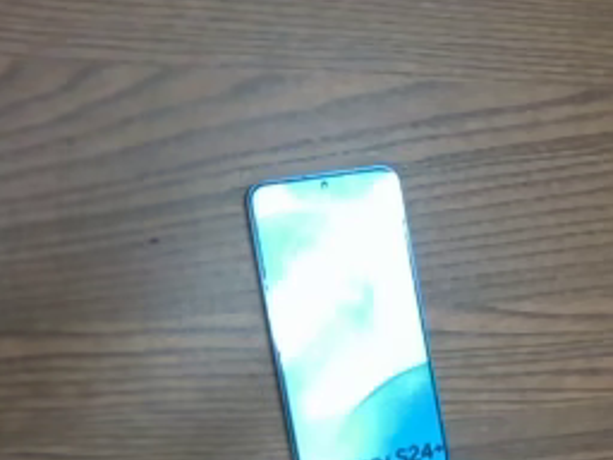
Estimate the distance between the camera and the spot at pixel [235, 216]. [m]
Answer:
Around 0.39 m.
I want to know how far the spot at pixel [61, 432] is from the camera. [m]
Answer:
Around 0.36 m.
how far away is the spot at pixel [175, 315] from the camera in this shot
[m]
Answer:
Around 0.38 m.
